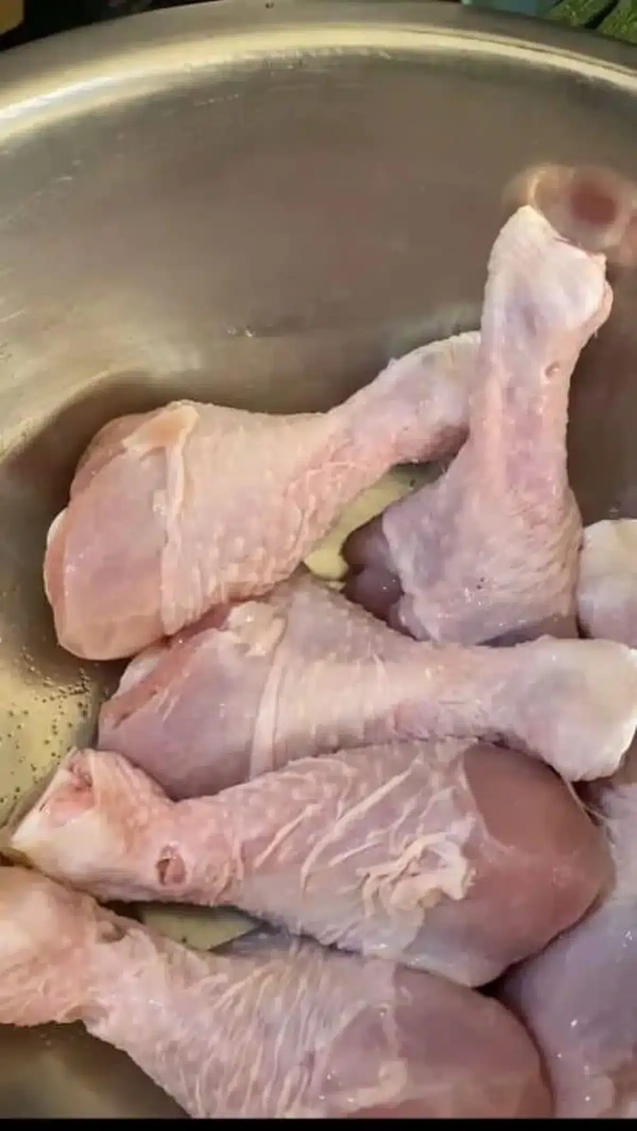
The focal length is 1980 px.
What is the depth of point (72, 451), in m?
0.517
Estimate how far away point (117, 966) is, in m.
0.450
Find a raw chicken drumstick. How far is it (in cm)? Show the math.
Position in the image: (343, 849)
Edge pixels: (18, 827), (605, 868)
Apparent size = sqrt((605 - 18)^2 + (868 - 827)^2) = 588 px
Actual size ≈ 13.5 cm
Depth = focal length * actual size / apparent size = 1980 * 13.5 / 588 = 45.5 cm
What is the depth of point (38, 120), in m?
0.480
